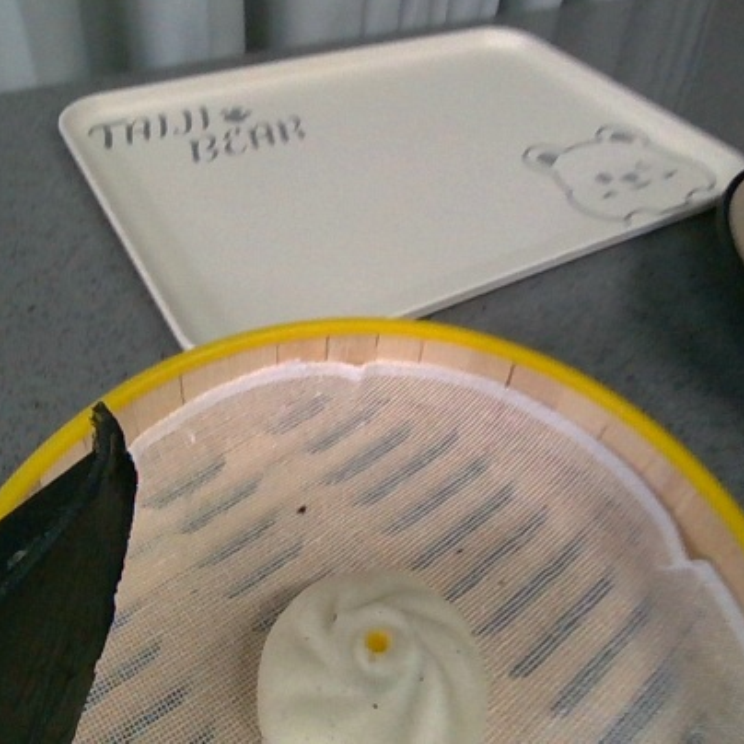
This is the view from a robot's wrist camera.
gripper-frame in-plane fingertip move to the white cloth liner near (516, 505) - 4 cm right, then 11 cm down.
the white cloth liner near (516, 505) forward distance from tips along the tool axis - 11 cm.
